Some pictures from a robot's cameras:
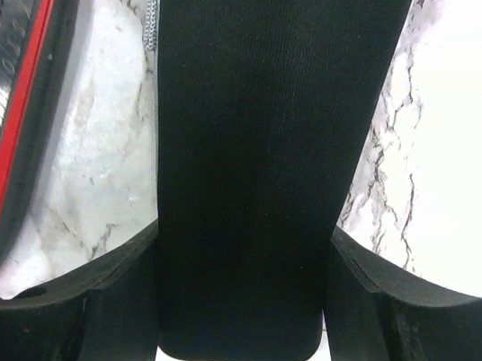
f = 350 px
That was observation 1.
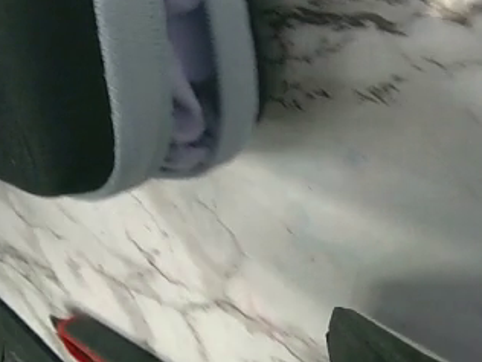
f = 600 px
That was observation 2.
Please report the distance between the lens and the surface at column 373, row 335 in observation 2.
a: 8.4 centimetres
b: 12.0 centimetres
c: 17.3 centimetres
b
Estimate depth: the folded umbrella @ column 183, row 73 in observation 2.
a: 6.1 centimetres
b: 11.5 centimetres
b
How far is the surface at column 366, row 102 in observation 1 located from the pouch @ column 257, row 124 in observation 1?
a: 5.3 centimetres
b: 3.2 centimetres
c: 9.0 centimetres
b
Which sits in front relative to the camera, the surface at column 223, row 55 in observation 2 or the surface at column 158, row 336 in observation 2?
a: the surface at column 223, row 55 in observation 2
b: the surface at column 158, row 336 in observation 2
a
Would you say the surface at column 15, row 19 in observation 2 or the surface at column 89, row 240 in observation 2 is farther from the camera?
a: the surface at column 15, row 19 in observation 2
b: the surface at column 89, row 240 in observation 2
b
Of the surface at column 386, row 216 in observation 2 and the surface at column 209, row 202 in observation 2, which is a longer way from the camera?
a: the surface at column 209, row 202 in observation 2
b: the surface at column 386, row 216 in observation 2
a
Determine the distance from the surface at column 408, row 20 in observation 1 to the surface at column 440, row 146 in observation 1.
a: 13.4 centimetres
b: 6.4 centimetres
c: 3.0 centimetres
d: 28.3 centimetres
b
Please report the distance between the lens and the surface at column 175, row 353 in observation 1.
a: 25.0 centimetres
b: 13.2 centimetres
b
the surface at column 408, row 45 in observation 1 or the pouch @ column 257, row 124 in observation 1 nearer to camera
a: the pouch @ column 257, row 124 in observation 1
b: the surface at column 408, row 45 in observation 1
a
